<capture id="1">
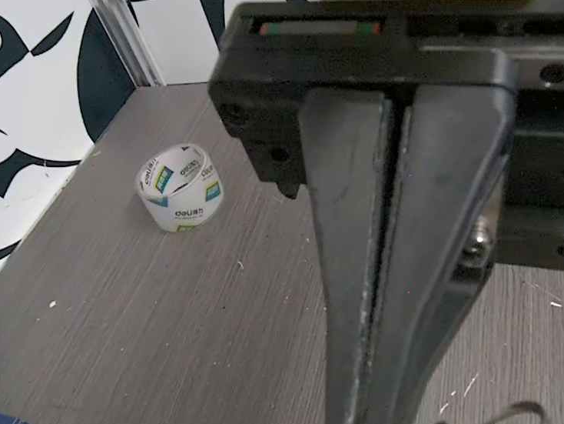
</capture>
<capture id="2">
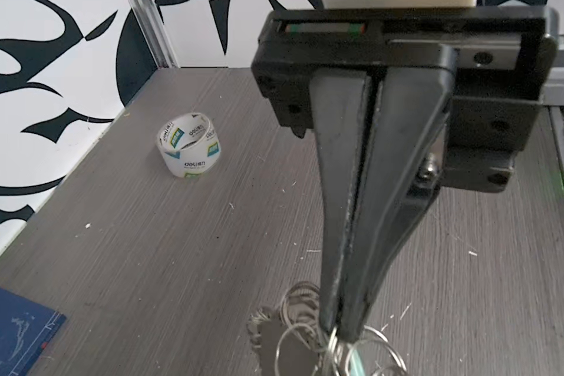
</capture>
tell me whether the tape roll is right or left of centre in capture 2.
left

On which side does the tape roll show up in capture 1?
left

